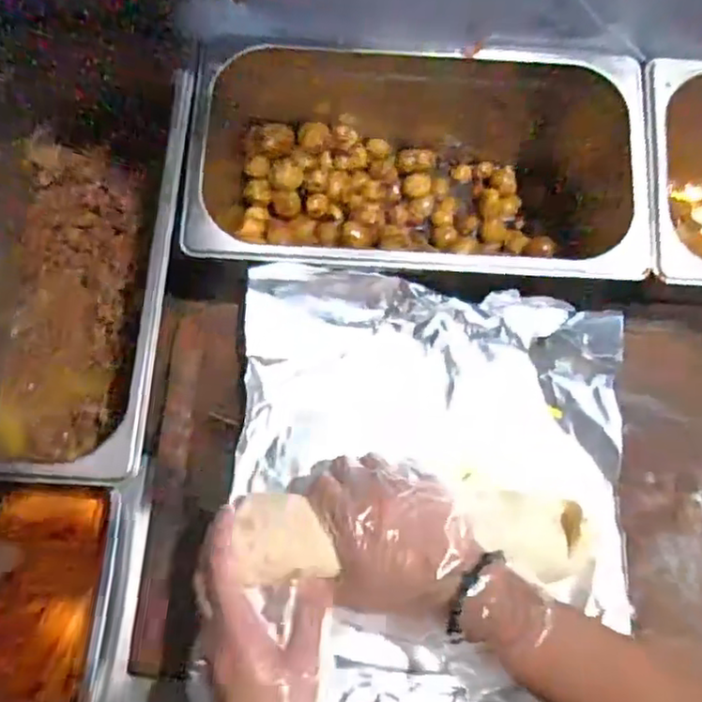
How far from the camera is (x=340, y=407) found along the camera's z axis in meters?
0.51

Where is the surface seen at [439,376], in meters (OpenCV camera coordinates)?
(0.073, 0.021, 0.520)

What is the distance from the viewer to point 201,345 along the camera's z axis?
1.692ft

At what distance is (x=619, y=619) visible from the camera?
453mm

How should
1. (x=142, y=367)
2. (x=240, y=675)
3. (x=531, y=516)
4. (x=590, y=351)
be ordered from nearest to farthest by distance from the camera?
1. (x=240, y=675)
2. (x=142, y=367)
3. (x=531, y=516)
4. (x=590, y=351)

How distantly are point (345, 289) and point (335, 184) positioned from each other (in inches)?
4.34

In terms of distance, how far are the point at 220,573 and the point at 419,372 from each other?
22.8 centimetres

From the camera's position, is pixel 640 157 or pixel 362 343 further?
pixel 362 343

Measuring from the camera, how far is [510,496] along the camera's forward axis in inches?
18.08

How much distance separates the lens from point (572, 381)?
0.50 m

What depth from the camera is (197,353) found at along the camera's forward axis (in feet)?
1.69

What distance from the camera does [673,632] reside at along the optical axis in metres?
0.45

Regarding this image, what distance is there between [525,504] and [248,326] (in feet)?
0.81

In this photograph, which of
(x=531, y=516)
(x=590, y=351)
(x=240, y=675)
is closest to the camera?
(x=240, y=675)

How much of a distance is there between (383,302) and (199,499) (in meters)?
0.21

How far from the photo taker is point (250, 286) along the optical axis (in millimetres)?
500

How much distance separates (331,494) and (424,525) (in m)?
0.07

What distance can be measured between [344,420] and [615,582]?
0.23 meters

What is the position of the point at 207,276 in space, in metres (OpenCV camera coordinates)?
(-0.116, -0.061, 0.518)

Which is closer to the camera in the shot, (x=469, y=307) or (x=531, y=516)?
(x=531, y=516)

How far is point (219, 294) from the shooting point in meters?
0.52

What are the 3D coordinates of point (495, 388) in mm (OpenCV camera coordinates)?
(118, 30, 518)
